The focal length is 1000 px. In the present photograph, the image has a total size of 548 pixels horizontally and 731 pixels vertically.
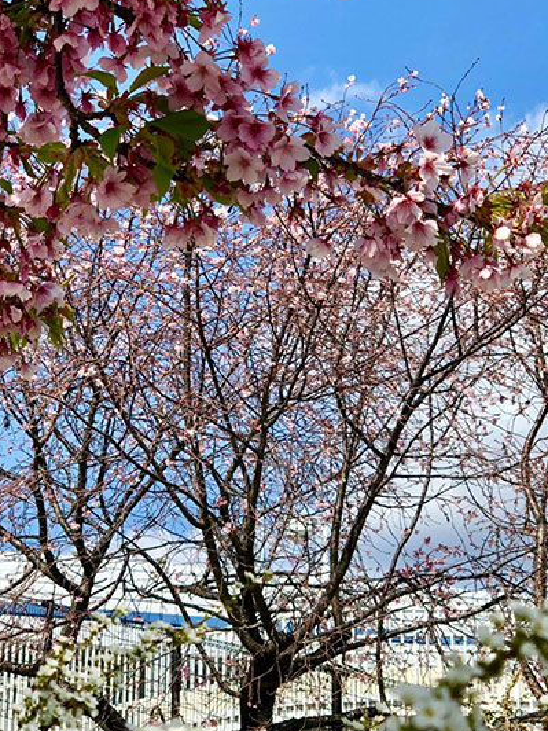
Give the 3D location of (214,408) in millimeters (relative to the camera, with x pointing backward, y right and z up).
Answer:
(-6000, -355, -260)

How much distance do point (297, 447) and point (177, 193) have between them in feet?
11.7

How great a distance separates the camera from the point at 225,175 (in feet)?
10.5

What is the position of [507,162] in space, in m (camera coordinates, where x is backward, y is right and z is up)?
(-3.64, 0.84, 0.73)

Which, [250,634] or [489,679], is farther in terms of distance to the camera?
[250,634]

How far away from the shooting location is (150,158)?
10.3 ft

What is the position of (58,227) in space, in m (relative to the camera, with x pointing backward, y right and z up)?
(-3.51, -0.76, 0.49)

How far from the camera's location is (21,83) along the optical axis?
3.20m

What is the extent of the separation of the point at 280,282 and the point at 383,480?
5.77 feet

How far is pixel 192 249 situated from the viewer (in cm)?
604

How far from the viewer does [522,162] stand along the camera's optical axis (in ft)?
20.8

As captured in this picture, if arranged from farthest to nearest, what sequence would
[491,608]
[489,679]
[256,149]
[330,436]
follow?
[330,436], [491,608], [256,149], [489,679]

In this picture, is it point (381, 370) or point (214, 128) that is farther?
point (381, 370)

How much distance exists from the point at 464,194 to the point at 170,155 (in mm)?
1024

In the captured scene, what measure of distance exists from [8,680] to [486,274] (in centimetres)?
1053

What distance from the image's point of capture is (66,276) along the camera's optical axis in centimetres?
573

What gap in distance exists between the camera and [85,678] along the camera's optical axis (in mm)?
2505

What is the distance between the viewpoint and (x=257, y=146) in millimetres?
3068

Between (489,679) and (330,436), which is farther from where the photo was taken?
(330,436)

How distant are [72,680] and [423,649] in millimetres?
4452

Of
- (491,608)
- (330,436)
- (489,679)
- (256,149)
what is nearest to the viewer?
(489,679)

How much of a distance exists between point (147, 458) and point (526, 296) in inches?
86.8

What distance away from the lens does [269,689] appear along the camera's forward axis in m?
5.47
